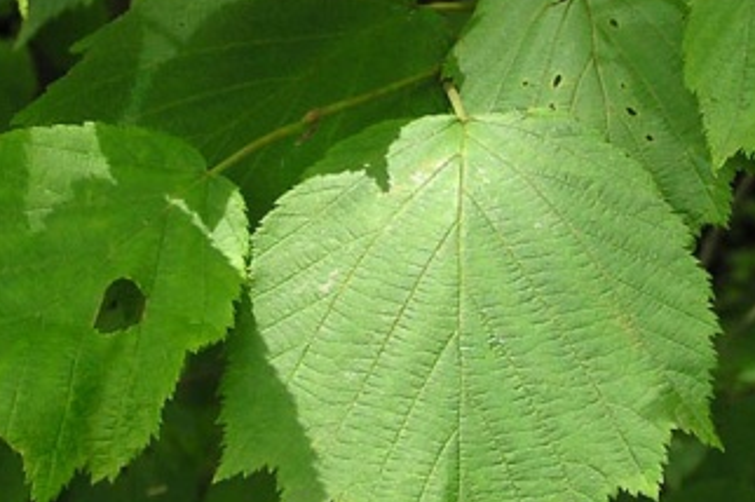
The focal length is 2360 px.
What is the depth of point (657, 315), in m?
0.390
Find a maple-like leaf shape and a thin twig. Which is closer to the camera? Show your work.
Maple-like leaf shape: at (472, 341), depth ≈ 38.8 cm
Thin twig: at (317, 118), depth ≈ 43.0 cm
Comparison: 38.8 < 43.0
Answer: maple-like leaf shape
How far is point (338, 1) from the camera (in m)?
0.453
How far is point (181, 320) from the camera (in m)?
0.390
